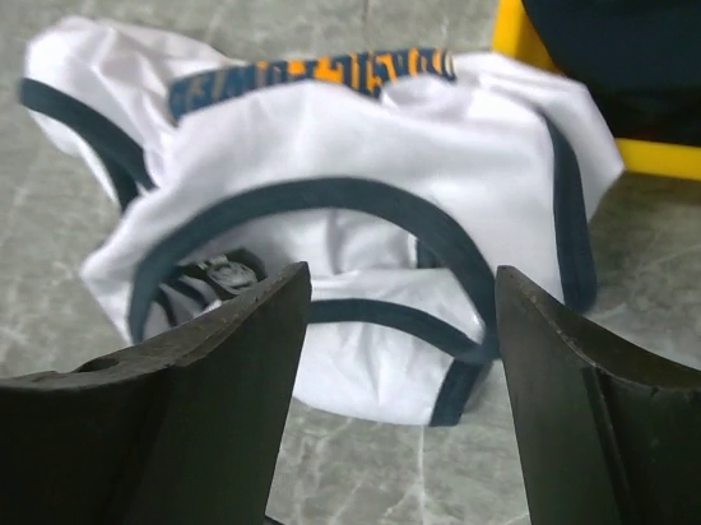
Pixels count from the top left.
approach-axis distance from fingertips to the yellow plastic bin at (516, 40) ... 11.5 cm.
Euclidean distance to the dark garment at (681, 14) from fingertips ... 13.3 cm.
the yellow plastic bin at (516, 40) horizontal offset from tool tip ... Right: 4.7 cm.
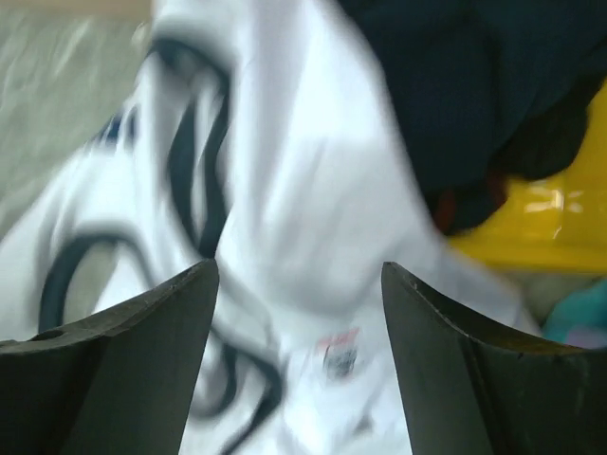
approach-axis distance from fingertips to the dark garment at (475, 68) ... 12.2 cm.
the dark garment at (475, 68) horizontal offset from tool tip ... Right: 9.8 cm.
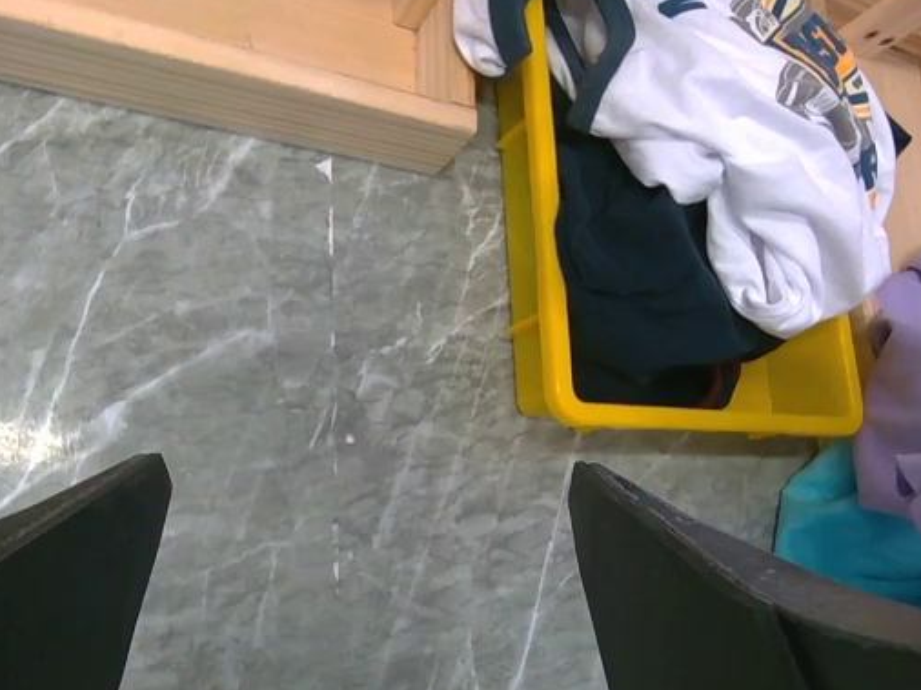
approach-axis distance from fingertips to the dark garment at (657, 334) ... 19.1 cm.
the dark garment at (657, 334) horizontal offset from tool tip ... Right: 14.7 cm.
